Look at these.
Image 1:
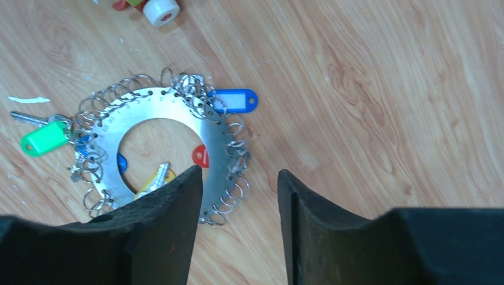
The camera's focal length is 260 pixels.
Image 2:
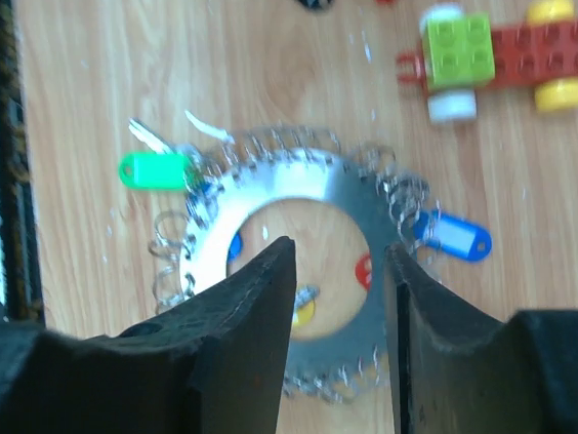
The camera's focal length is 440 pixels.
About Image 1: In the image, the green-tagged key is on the left.
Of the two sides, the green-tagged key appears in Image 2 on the left.
